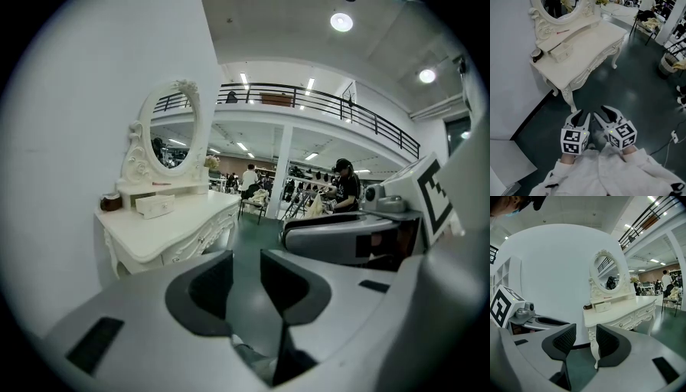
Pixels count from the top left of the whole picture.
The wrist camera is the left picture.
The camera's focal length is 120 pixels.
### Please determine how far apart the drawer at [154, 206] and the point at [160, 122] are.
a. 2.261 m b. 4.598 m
b. 4.598 m

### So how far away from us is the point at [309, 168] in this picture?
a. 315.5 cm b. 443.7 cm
a. 315.5 cm

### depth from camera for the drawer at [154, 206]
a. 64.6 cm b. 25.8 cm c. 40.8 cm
c. 40.8 cm

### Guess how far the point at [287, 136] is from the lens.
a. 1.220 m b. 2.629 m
b. 2.629 m

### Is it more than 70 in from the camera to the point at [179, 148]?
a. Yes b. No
a. Yes

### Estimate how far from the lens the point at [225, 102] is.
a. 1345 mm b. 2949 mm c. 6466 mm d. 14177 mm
b. 2949 mm

